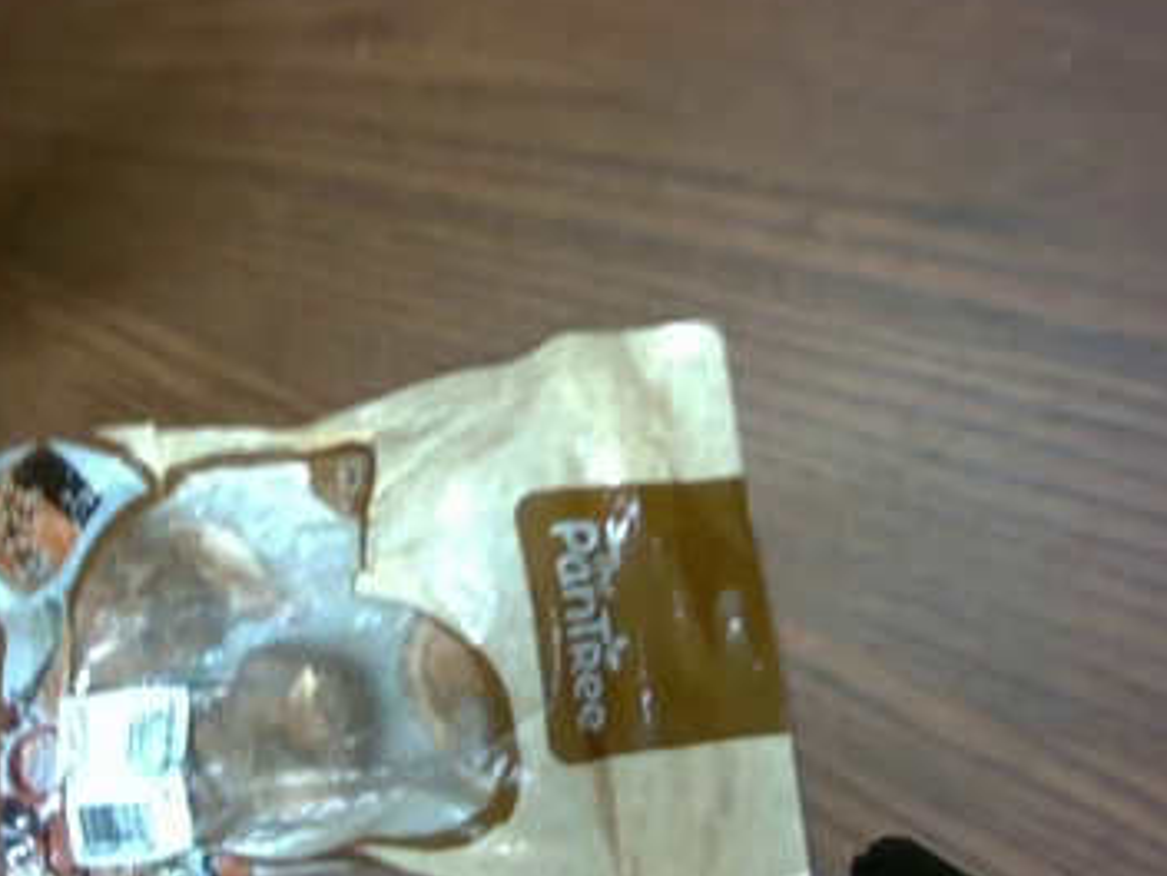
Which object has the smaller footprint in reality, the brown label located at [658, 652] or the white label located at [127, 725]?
The white label.
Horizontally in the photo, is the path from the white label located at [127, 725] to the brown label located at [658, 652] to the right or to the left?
Right.
